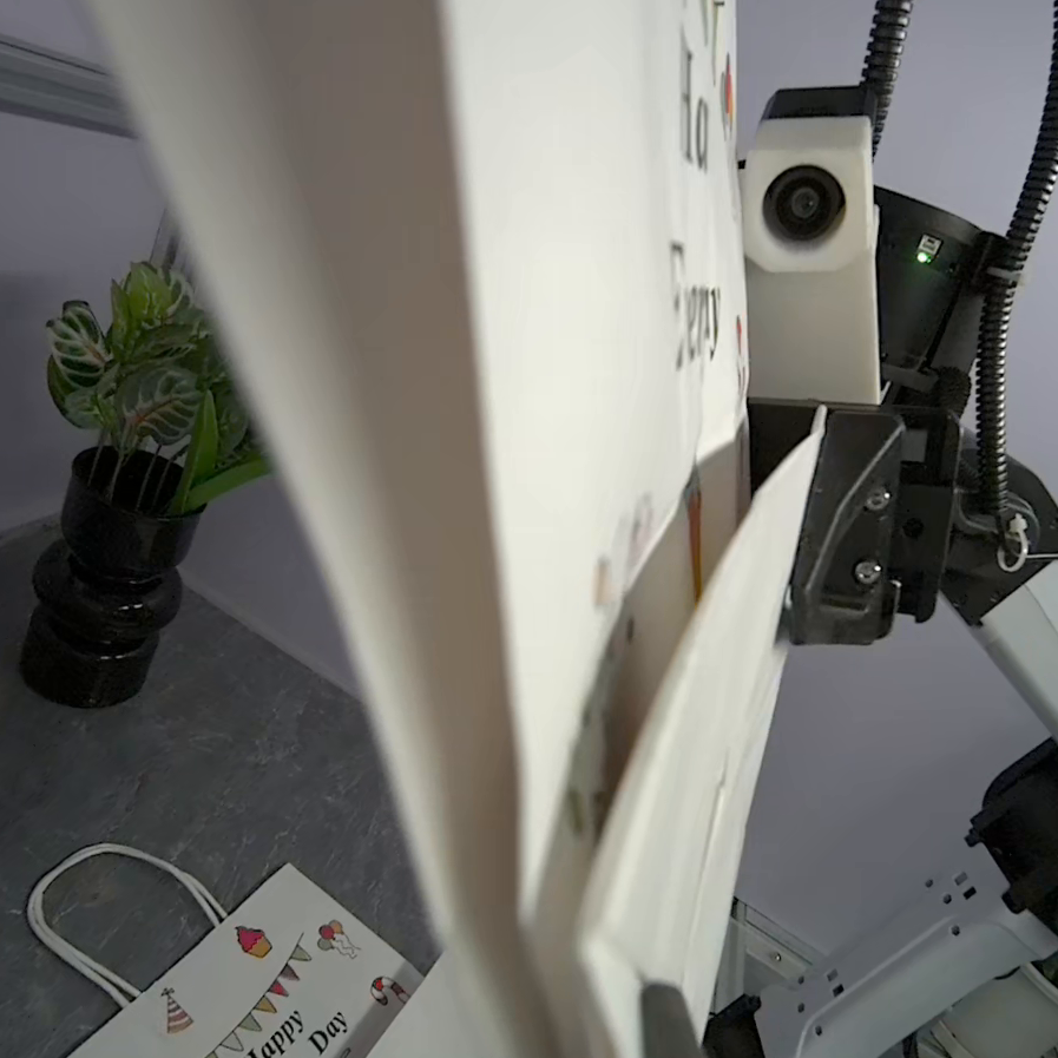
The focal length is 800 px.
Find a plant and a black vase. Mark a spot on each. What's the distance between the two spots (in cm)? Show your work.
Plant: pixel (138, 379), depth ~ 56.9 cm
Black vase: pixel (107, 580), depth ~ 60.0 cm
Offset in the image plane ~ 14.1 cm
Depth offset = 60.0 - 56.9 = 3.1 cm
Straight-line distance = sqrt(offset in the image plane**2 + depth offset**2) = sqrt(14.1**2 + 3.1**2) = 14.4 cm
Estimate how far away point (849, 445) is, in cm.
20.2
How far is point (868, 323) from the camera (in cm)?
20.8
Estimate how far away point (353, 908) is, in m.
0.623
